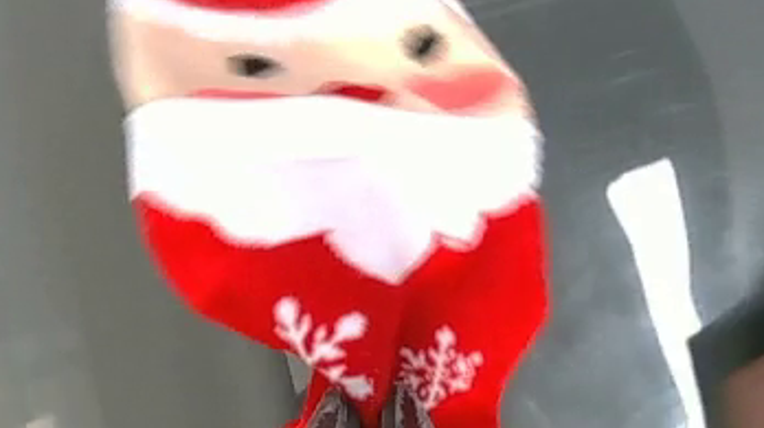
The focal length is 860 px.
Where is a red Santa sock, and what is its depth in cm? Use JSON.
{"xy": [334, 141], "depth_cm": 12.6}
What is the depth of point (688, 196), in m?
0.243
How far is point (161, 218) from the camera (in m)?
0.124
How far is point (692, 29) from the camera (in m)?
0.238
